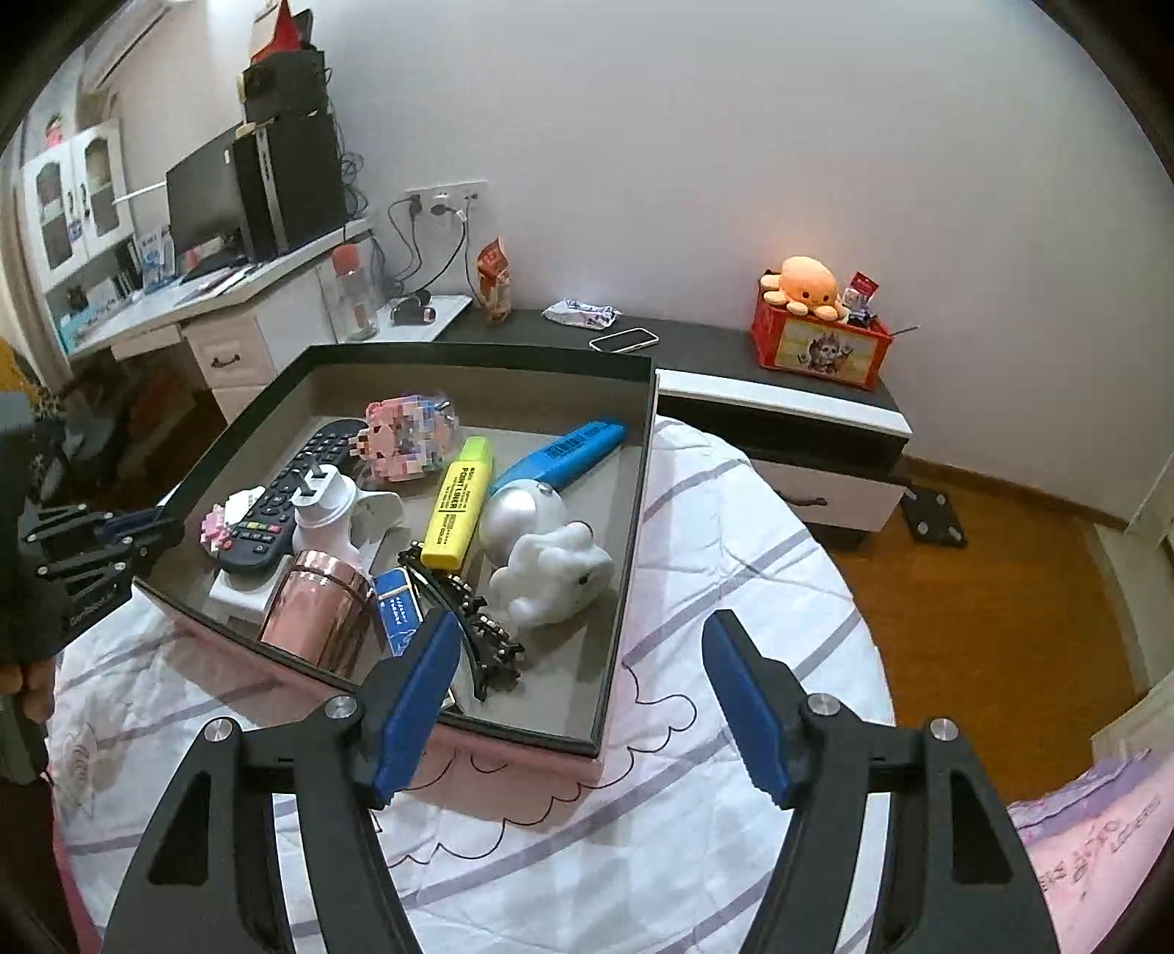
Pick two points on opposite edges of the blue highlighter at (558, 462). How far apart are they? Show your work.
Real span ≈ 2.8 cm
Opposite edges: (549, 444), (570, 484)
Apparent span = √((570 − 549)² + (484 − 444)²) = 45 px
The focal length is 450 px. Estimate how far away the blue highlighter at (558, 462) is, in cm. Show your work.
Distance from the camera = focal length × real span / apparent span = 450 × 2.8 / 45 = 28.0 cm
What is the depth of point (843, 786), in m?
0.053
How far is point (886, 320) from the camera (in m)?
0.996
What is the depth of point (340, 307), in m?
0.988
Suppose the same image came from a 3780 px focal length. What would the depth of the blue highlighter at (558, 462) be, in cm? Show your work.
Distance from the camera = focal length × real span / apparent span = 3780 × 2.8 / 45 = 235.2 cm
